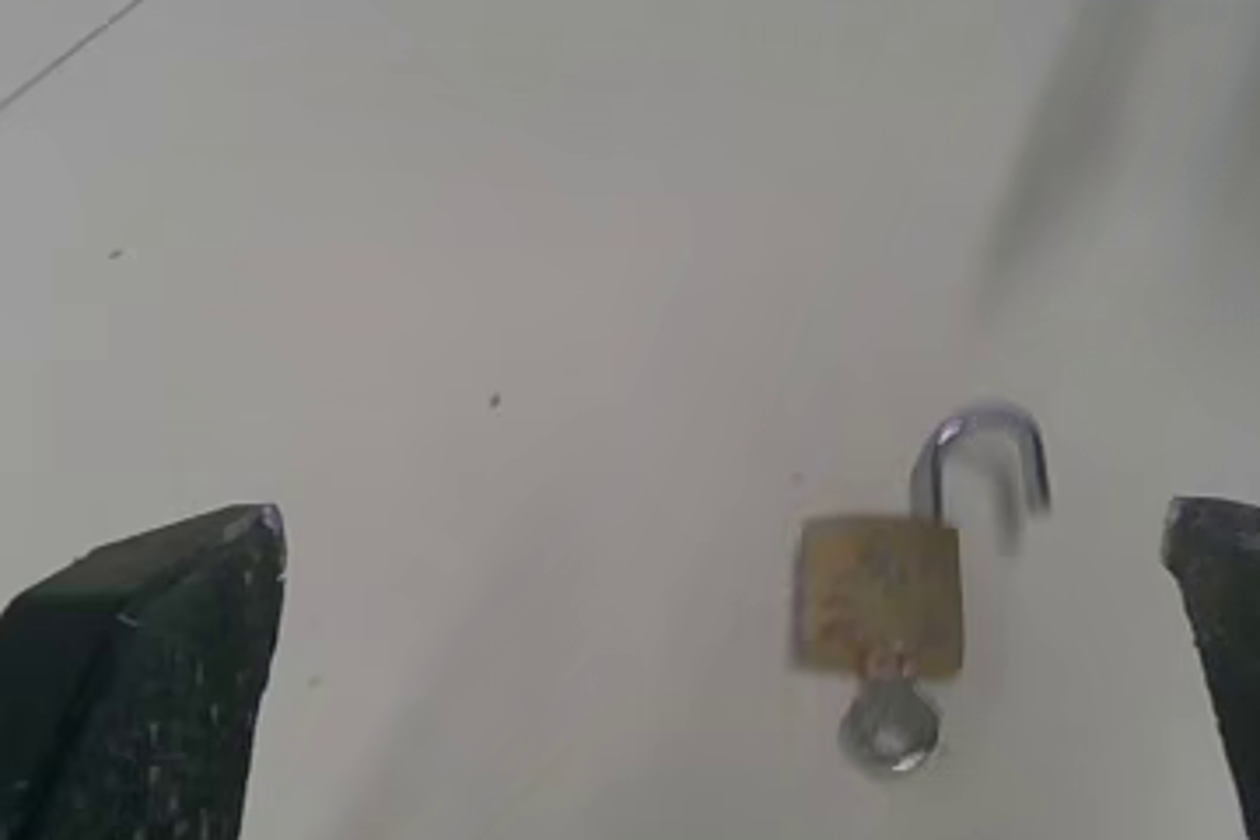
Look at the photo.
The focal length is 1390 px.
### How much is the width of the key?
about 0.5 inches

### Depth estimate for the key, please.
about 7.6 inches

